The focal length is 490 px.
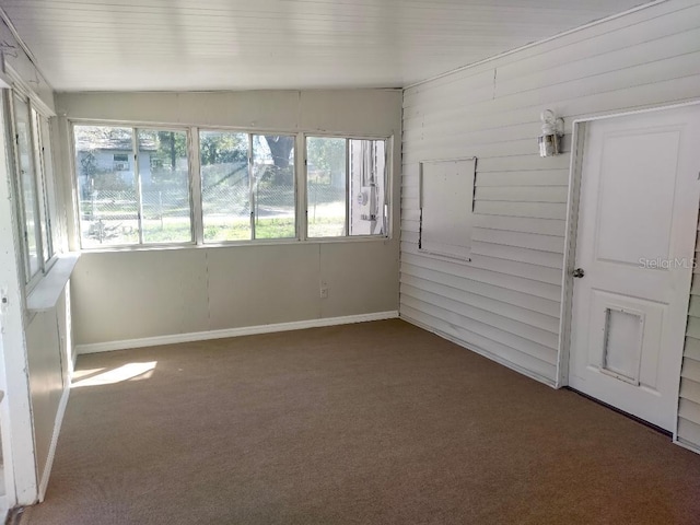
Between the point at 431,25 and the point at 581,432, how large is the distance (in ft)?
9.19

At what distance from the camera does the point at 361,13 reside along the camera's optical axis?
2752mm

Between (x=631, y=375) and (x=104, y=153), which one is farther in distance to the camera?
(x=104, y=153)

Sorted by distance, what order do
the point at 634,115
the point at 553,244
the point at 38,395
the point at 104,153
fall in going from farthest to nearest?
the point at 104,153 → the point at 553,244 → the point at 634,115 → the point at 38,395

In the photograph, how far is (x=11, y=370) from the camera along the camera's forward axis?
7.77 ft

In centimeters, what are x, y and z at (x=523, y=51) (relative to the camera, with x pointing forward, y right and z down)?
(397, 141, -171)

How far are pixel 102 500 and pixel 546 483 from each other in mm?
2302

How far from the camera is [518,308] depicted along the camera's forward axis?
13.8 ft

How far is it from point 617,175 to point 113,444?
375 cm

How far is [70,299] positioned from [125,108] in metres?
1.85

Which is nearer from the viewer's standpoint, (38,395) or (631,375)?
(38,395)

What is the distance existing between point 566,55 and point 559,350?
2.23 m

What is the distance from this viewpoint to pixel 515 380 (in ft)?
13.3

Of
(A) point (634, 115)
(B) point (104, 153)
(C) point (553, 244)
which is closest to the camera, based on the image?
(A) point (634, 115)

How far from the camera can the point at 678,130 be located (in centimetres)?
297

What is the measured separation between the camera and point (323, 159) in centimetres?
553

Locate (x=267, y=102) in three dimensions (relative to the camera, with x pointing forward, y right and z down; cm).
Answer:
(514, -87, -169)

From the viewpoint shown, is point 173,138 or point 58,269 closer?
point 58,269

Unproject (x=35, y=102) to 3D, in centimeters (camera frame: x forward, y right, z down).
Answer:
(345, -222, -113)

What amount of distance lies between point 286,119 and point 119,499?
12.8 ft

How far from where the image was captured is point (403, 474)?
2691 mm

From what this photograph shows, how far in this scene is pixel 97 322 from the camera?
4.75m

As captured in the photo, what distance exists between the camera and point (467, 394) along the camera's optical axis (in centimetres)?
376
